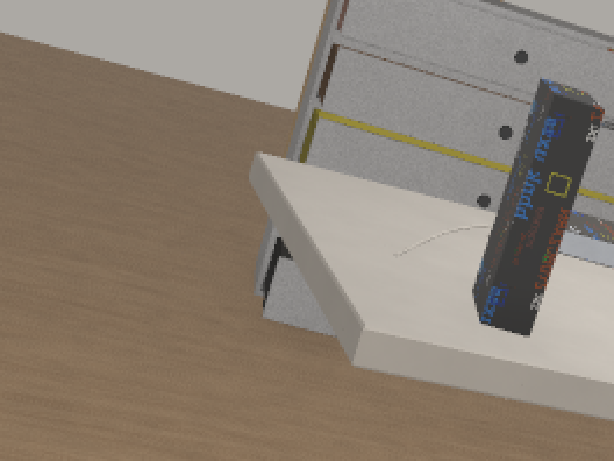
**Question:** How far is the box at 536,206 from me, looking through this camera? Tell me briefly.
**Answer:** The box at 536,206 sits about 1136mm away.

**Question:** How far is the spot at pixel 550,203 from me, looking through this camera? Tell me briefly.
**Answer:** The spot at pixel 550,203 sits about 1135mm away.

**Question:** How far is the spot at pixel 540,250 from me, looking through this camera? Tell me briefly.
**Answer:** The spot at pixel 540,250 sits about 1143mm away.

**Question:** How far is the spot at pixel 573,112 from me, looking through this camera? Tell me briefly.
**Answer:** The spot at pixel 573,112 sits about 1120mm away.

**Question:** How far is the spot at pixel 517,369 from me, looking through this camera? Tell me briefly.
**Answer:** The spot at pixel 517,369 sits about 1091mm away.

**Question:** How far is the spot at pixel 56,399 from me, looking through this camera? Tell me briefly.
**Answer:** The spot at pixel 56,399 sits about 2466mm away.

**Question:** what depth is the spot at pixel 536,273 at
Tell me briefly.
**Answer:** It's roughly 1147mm from the lens.

